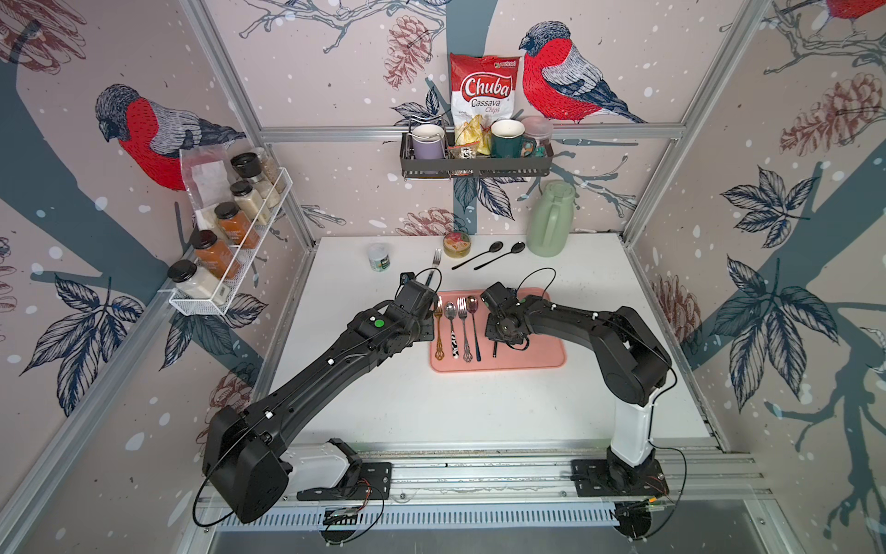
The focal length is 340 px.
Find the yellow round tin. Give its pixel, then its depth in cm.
(457, 244), 117.0 cm
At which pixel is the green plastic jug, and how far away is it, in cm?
(547, 230), 103.1 cm
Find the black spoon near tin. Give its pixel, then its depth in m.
(497, 245), 1.203 m
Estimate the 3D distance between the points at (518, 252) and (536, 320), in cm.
54.7
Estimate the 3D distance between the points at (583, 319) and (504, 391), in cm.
38.9
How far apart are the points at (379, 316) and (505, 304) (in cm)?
32.4
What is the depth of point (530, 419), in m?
0.838
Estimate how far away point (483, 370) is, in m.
0.904
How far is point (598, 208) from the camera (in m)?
1.225
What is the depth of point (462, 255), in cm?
118.0
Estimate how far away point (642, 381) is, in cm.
50.5
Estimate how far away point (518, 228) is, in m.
1.271
